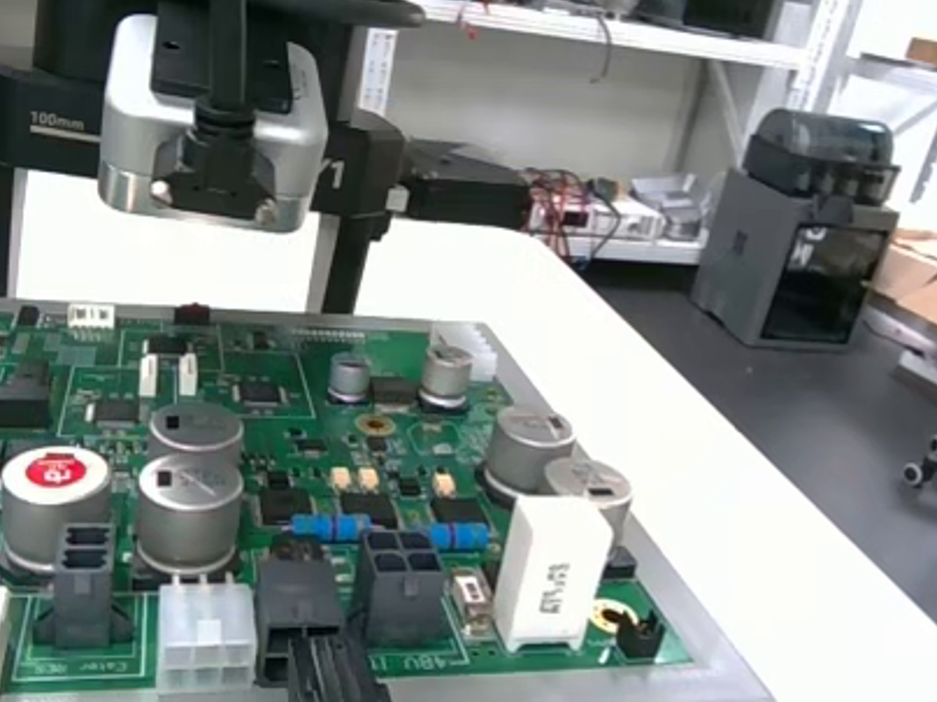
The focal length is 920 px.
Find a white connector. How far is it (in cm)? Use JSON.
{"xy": [203, 638], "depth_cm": 13.7}
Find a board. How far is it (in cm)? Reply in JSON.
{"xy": [424, 417], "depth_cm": 23.1}
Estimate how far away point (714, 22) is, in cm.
268.8
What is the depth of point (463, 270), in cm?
81.9
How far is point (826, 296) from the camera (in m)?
2.616
